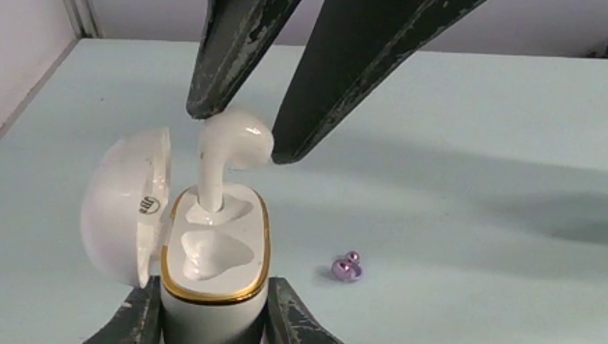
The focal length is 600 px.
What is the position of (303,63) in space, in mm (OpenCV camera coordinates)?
(-1, -30, 167)

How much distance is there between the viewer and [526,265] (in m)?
0.537

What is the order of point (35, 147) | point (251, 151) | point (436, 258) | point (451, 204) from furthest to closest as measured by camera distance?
point (35, 147), point (451, 204), point (436, 258), point (251, 151)

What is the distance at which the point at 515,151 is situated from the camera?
2.107 ft

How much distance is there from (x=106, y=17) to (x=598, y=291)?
0.748m

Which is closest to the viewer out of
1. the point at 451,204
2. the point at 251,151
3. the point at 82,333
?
the point at 251,151

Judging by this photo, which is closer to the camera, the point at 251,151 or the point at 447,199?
the point at 251,151

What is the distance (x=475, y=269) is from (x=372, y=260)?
0.286 ft

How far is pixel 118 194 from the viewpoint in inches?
4.67

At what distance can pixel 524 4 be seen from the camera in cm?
78.3

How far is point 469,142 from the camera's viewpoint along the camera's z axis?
0.655 metres

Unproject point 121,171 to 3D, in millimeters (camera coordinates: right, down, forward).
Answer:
(-40, 0, 126)

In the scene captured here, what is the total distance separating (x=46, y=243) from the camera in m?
0.577

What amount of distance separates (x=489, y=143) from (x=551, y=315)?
210 millimetres

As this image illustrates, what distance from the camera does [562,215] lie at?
0.576m

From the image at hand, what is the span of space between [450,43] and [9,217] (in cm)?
59.7

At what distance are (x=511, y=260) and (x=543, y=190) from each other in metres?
0.094

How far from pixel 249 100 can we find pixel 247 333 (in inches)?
24.53

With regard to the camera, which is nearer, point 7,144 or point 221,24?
point 221,24

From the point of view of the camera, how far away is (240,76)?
0.468ft

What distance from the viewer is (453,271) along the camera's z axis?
534 mm

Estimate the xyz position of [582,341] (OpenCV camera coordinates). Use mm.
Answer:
(213, 132, 481)

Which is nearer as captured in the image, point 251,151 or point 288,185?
point 251,151
